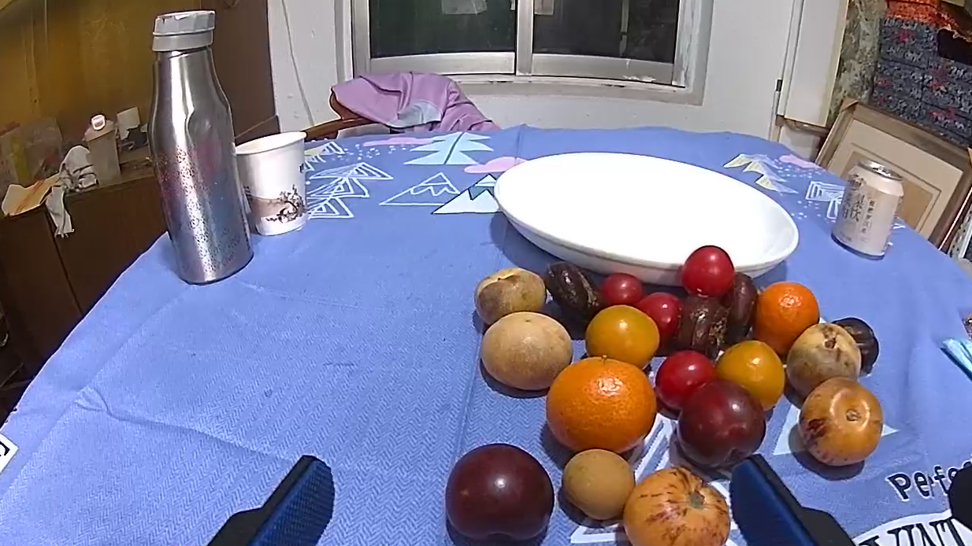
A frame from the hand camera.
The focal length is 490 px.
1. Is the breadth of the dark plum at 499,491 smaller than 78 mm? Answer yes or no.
Yes
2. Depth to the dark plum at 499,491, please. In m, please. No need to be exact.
0.16 m
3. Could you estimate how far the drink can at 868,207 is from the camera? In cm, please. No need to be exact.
38 cm
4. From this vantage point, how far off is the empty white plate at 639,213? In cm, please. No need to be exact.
43 cm
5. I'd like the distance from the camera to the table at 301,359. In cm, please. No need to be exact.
26 cm
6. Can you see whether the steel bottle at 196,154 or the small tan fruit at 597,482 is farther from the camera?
The steel bottle
